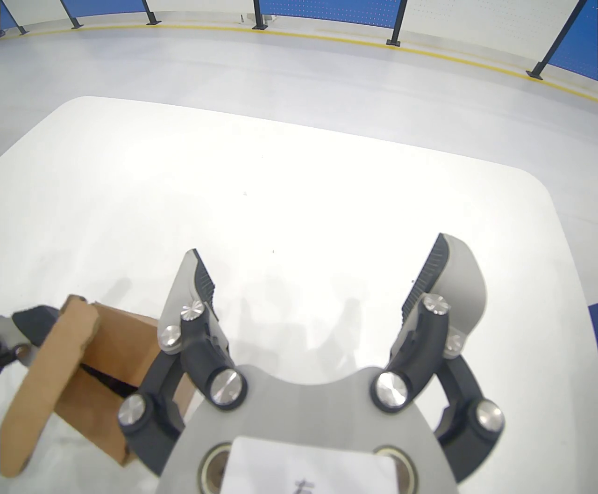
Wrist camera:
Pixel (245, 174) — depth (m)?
0.349m
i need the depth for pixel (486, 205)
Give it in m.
0.331m
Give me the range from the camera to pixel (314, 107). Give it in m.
1.650m
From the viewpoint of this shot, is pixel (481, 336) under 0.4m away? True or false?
True
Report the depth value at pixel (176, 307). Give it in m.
0.084m
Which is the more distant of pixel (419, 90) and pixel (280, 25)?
Pixel (280, 25)
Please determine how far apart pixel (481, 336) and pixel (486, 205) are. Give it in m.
0.198m
